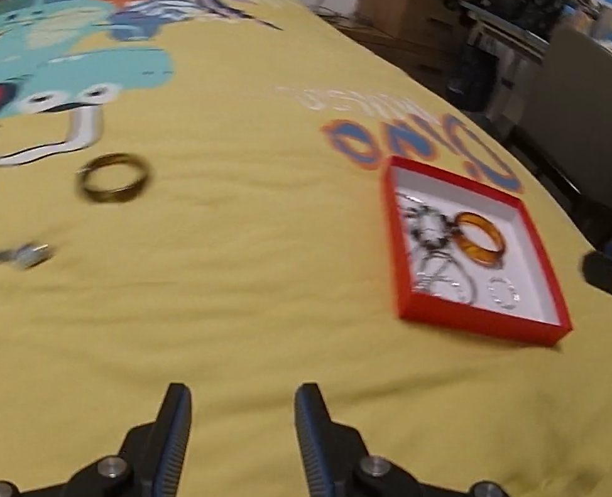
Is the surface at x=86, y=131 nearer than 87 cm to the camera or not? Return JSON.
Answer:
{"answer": true}
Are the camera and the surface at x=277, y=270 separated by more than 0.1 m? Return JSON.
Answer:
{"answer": true}
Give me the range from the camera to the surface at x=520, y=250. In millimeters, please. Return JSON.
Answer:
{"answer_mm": 450}
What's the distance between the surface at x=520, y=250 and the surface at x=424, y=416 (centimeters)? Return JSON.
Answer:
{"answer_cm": 29.5}
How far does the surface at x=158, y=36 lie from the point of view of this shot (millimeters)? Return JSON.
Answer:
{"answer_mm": 745}
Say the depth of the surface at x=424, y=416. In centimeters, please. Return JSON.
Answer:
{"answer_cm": 26.2}
